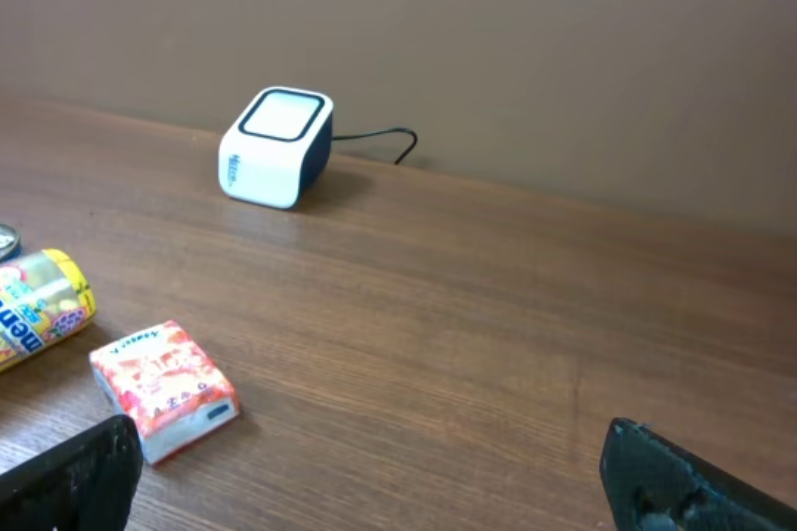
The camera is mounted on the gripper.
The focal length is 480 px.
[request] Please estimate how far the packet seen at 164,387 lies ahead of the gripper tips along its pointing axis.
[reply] Something like 12.8 centimetres.
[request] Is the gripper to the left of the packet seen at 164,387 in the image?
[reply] No
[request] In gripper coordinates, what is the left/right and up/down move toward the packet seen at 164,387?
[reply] You'd move 10.9 centimetres left and 9.1 centimetres down.
